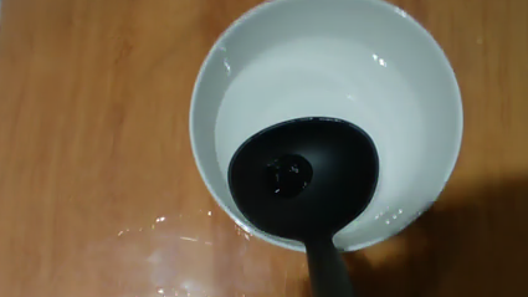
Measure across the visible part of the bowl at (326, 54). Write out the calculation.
Real size ≈ 17.9 cm
Edge pixels: (190, 119), (461, 119)
Apparent size = 461 − 190 = 271 px
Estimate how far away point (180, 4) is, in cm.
47.3
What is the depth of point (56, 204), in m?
0.449
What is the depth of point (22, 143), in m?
0.458
